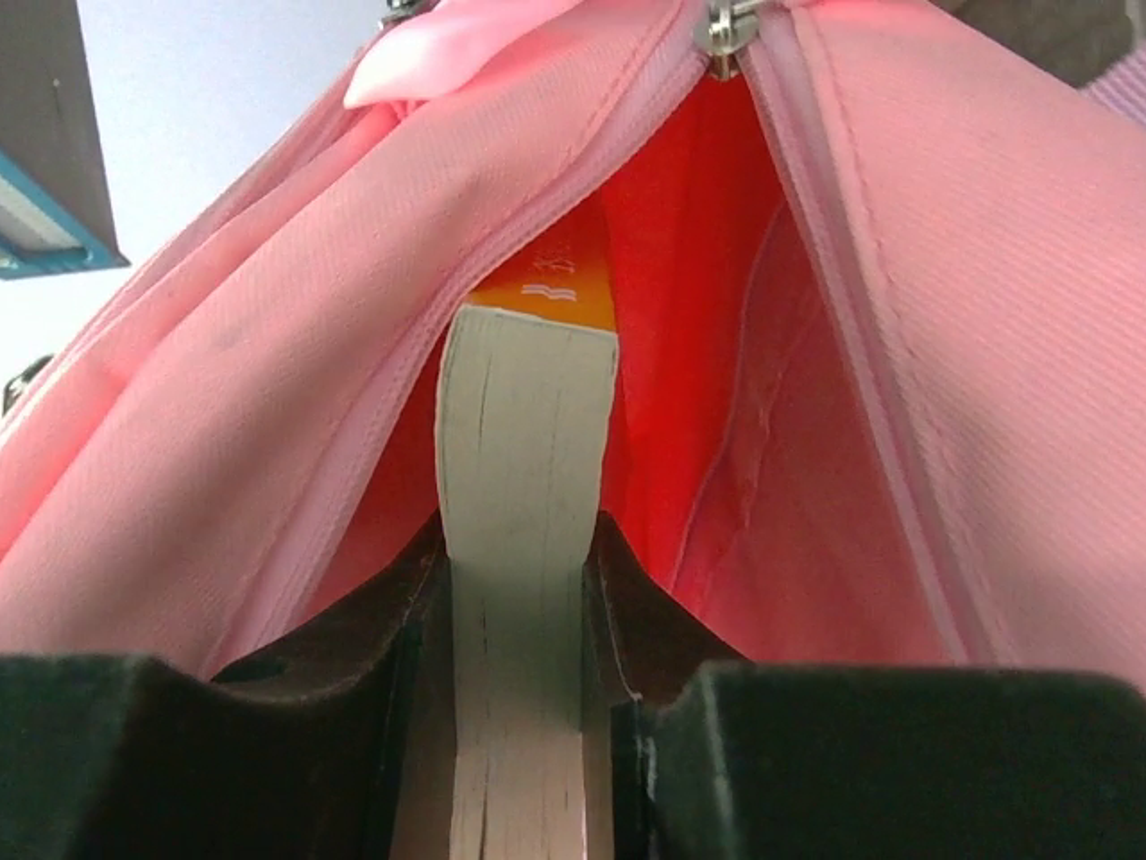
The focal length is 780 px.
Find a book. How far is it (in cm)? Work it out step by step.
Position in the image: (530, 348)
Edges: (444, 525), (591, 533)
Span in pixels = sqrt((591 - 444)^2 + (533 - 525)^2) = 147 px
Actual span: about 2.1 cm
Depth = focal length * actual span / span in pixels = 780 * 2.1 / 147 = 11.1 cm
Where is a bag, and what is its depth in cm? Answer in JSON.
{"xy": [958, 455], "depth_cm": 10.3}
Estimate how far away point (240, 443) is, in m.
0.102
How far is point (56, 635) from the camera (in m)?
0.095
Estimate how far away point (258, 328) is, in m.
0.103
